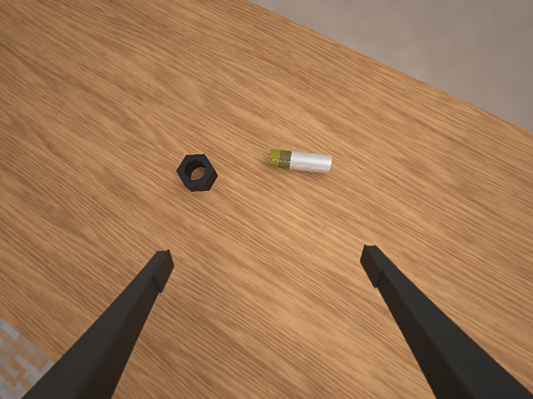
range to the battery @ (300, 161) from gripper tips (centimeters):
16.9
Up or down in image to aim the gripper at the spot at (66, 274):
down
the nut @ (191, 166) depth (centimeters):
27.1
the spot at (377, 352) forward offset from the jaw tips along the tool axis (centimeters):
3.8
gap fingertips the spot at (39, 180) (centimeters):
34.8
